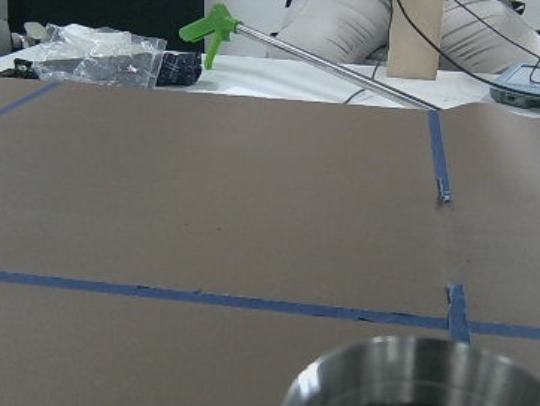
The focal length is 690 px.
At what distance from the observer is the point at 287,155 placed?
1.865 feet

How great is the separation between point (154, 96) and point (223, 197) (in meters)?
0.275

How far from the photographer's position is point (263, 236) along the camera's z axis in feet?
1.406

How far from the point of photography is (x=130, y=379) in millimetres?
300

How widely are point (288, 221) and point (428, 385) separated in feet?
1.060

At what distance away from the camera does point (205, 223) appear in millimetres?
445

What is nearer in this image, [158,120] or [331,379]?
[331,379]

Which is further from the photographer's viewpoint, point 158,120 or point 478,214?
point 158,120

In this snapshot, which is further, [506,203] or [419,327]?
[506,203]

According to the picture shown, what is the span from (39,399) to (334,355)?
202 mm

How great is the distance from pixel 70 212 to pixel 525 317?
0.286 meters

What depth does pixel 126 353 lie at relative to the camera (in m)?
0.317

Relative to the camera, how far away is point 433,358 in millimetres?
127

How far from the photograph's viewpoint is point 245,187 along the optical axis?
50.2 centimetres

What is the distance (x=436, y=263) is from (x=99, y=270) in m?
0.191

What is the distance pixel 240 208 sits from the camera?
0.469 meters

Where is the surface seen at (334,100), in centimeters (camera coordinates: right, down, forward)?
(10.6, -16.7, 113.0)

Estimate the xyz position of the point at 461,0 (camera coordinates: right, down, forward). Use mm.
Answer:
(446, -471, 1593)

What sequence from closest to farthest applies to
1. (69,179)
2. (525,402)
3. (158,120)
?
(525,402), (69,179), (158,120)

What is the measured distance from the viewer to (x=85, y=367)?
30.8cm

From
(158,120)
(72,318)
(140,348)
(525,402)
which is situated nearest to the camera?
(525,402)

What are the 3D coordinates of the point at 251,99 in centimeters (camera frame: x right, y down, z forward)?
(-1.9, -10.8, 72.5)

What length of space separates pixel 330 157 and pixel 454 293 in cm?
22.2
